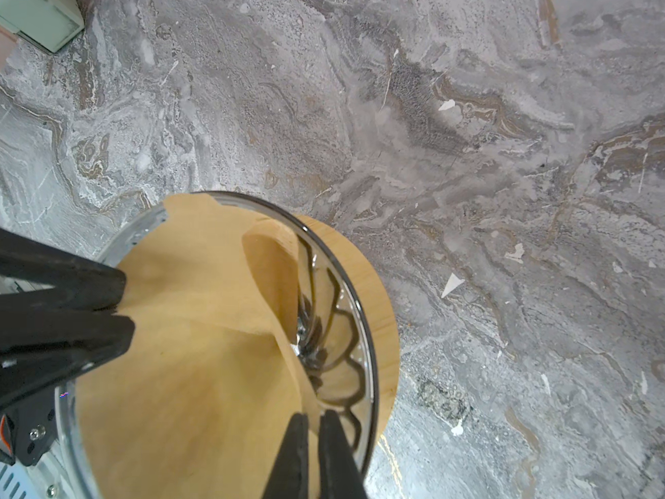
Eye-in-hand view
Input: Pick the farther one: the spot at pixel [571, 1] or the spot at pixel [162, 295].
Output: spot at pixel [571, 1]
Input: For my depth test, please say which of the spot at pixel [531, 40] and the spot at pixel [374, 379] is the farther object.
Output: spot at pixel [531, 40]
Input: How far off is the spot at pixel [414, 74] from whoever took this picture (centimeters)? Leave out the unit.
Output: 28.2
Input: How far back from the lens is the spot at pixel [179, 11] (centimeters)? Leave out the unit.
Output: 34.0
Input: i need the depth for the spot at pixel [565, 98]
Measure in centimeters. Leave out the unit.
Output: 25.7
